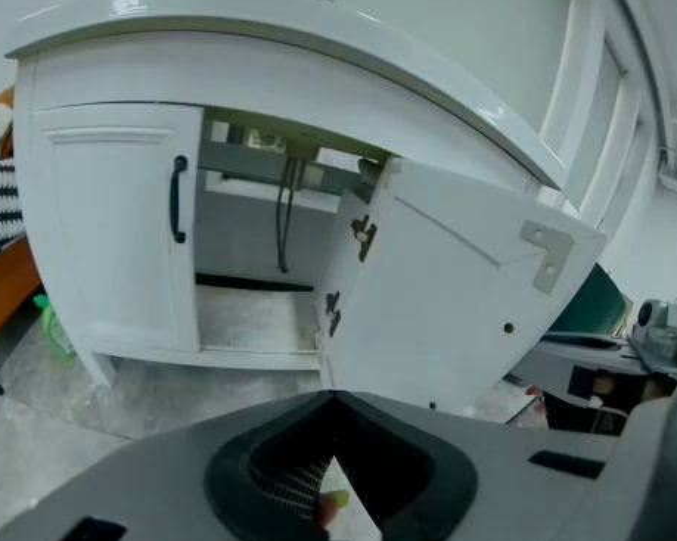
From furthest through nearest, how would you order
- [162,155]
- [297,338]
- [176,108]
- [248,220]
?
[248,220]
[297,338]
[162,155]
[176,108]

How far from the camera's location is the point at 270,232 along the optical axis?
2.456 feet

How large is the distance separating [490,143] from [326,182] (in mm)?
500

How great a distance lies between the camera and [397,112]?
267mm

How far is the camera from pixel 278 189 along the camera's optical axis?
2.247 feet

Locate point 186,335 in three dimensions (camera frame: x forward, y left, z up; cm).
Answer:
(37.7, 30.1, -12.7)

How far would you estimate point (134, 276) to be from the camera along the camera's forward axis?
29.3cm

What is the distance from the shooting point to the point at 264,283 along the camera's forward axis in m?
0.858

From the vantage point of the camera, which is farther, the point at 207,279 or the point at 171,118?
the point at 207,279

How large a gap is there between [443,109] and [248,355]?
0.584 m

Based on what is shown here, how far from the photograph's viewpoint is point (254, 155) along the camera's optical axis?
0.609 m

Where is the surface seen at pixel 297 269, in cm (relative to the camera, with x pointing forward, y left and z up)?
(82.5, 15.5, 0.6)

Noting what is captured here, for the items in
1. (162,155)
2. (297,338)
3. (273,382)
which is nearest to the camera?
(162,155)

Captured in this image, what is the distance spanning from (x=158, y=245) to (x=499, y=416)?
128.5cm

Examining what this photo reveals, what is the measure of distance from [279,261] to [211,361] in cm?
41.4

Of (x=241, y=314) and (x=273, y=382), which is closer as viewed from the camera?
(x=241, y=314)

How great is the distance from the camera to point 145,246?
0.907 ft

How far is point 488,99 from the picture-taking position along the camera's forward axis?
242mm

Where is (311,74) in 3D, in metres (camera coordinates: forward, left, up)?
(0.221, 0.031, 0.239)

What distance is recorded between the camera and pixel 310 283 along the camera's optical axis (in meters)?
0.876

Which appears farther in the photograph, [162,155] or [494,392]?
[494,392]

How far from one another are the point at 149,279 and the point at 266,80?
34.5 centimetres

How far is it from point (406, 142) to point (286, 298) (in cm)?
51.1
